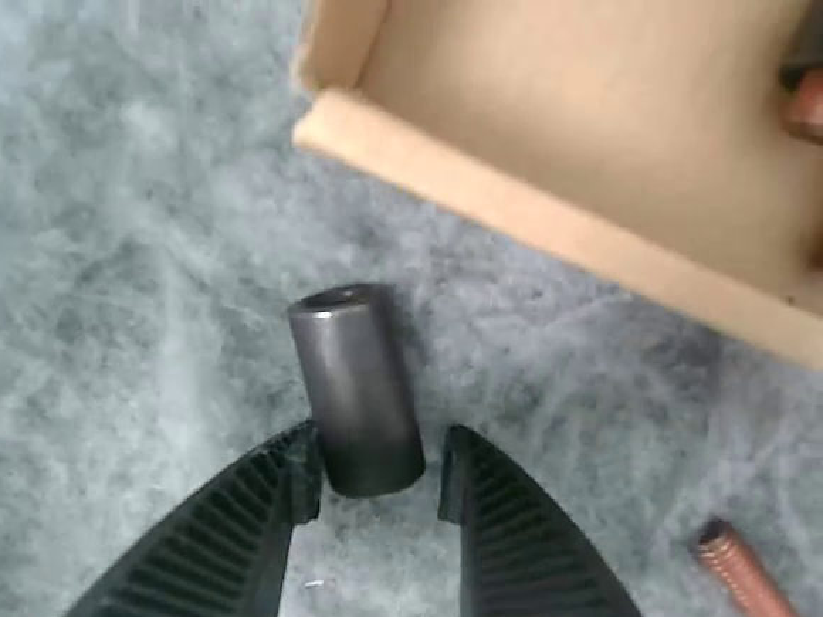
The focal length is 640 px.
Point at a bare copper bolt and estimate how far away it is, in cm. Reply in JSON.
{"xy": [752, 575], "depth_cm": 13.0}
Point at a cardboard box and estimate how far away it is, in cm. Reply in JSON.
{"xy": [525, 213], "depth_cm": 8.2}
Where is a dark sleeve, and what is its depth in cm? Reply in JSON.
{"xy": [356, 387], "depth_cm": 11.4}
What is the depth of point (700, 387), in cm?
13.0
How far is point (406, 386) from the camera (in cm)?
12.3
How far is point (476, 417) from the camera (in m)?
0.132
